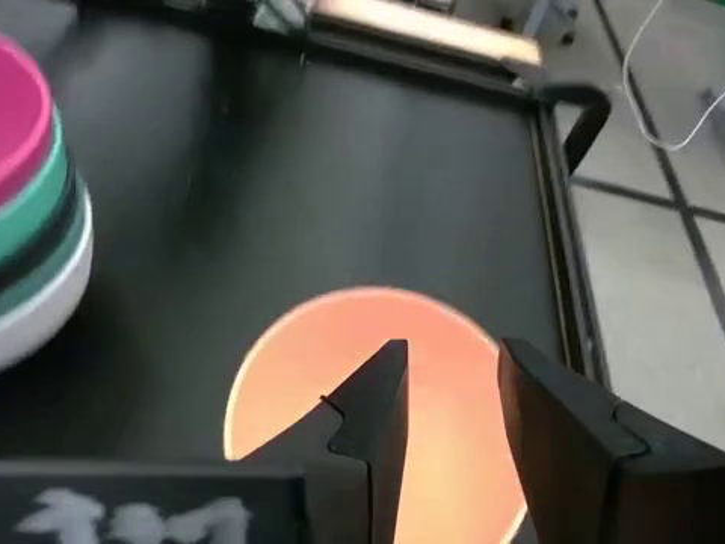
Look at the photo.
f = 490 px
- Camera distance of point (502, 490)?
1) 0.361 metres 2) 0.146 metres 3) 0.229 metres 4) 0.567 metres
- 3)
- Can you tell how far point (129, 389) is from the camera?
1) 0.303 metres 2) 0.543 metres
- 1)
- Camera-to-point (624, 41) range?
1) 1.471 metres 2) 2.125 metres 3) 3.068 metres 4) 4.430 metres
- 3)
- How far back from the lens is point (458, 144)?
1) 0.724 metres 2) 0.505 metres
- 2)
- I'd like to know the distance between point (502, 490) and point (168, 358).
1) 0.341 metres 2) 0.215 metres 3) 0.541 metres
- 2)
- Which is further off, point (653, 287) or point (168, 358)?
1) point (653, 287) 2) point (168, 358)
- 1)
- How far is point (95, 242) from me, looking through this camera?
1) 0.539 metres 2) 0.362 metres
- 2)
